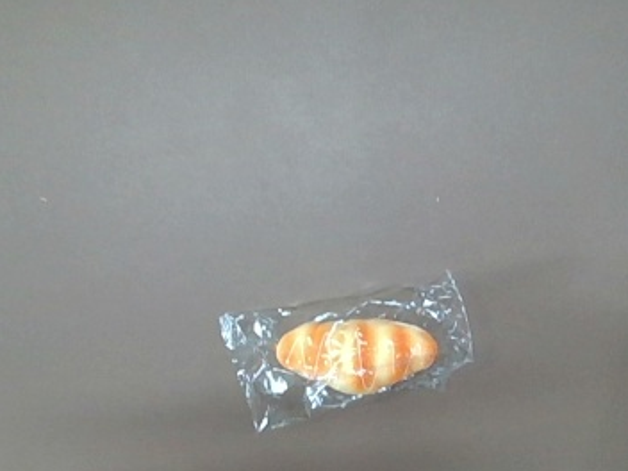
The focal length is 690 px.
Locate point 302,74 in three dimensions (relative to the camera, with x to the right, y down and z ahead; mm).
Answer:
(-10, -127, 571)

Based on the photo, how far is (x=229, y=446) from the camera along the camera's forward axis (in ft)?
1.85

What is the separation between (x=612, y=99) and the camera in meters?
0.58

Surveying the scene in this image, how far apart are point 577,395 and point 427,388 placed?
126 millimetres

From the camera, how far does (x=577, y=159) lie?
577 millimetres

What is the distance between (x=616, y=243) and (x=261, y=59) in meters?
0.33

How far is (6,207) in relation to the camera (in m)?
0.56

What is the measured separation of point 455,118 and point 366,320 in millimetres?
177

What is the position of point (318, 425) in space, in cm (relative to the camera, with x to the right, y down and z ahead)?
(0.4, 15.9, 56.7)

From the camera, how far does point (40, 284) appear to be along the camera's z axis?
563 mm

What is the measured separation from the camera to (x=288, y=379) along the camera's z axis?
55.9cm

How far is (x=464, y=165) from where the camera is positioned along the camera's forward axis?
1.885 ft

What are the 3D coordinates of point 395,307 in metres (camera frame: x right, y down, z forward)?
(0.066, 0.059, 0.564)

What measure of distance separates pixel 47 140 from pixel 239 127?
157 millimetres

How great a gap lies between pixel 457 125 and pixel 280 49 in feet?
0.51

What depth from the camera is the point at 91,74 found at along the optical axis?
22.27 inches

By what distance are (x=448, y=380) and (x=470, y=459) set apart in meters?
0.07

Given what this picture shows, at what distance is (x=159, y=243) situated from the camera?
1.858 ft
